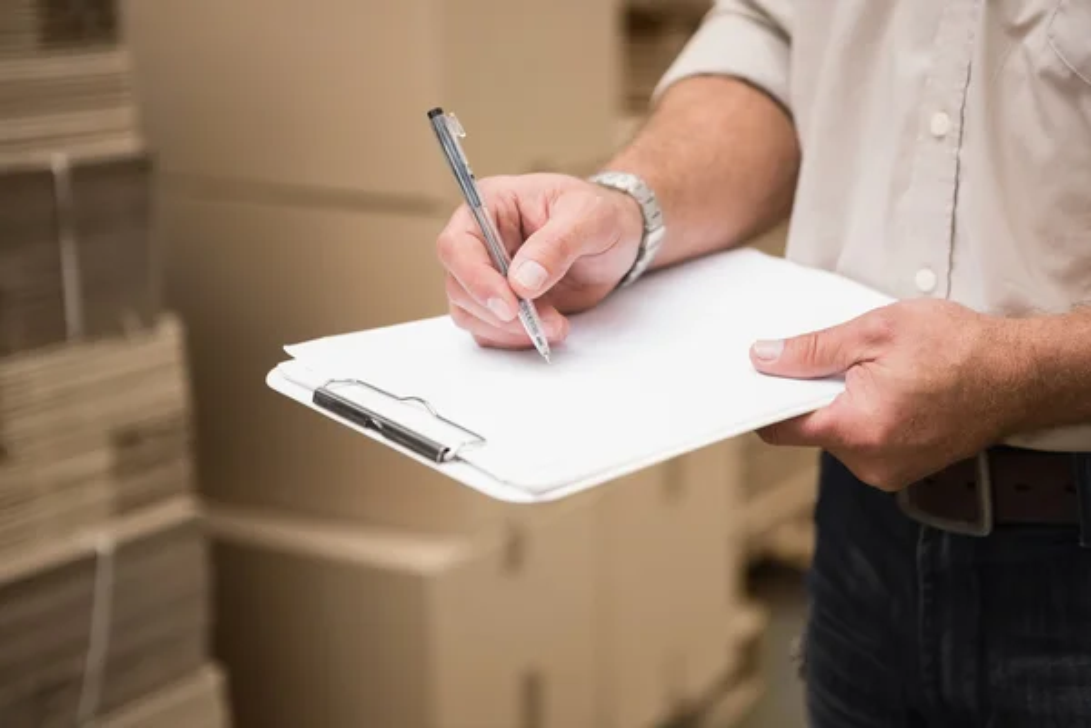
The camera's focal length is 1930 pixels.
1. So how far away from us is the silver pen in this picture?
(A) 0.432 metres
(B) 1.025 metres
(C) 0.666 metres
(B)
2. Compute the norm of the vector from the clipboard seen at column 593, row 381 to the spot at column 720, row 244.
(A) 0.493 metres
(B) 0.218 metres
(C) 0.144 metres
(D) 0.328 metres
(B)
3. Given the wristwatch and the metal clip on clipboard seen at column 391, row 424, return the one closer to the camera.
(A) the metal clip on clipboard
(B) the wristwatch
(A)
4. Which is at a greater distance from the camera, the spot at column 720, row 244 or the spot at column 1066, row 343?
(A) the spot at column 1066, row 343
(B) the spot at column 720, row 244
(B)
